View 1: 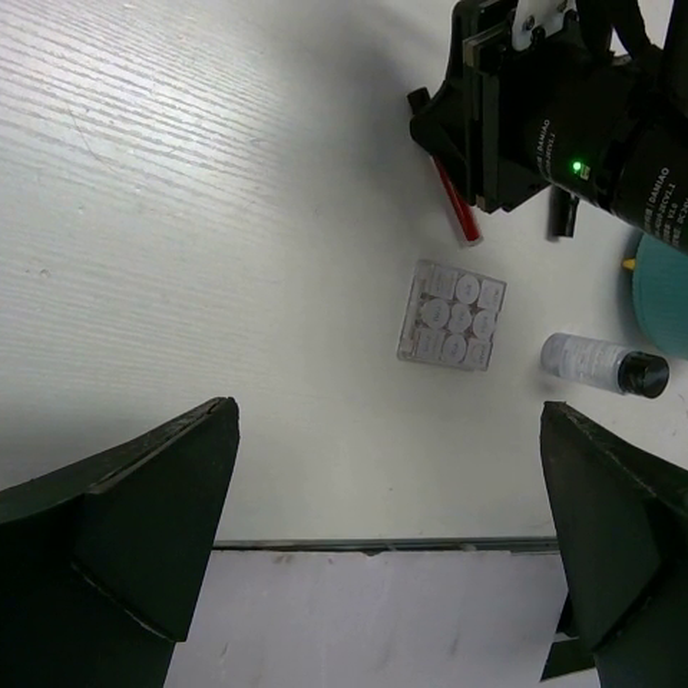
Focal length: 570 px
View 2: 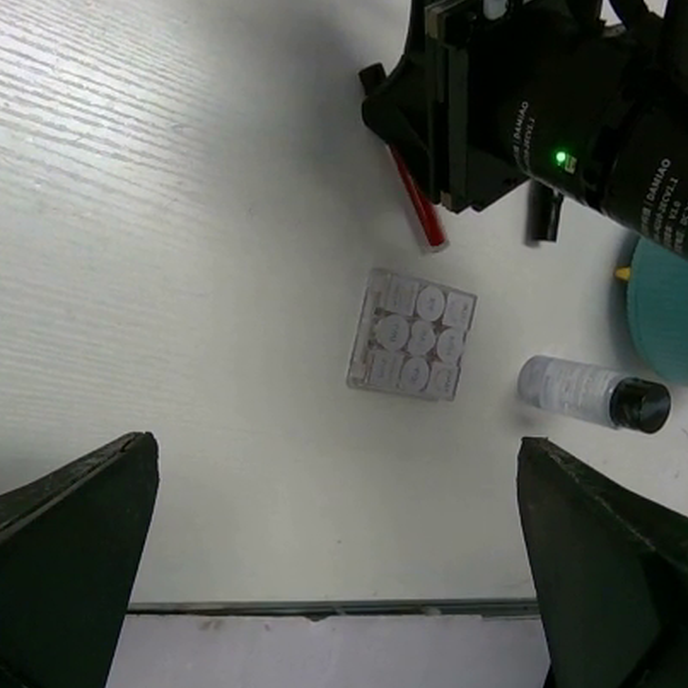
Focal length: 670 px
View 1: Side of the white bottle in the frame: right.
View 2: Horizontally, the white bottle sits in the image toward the right.
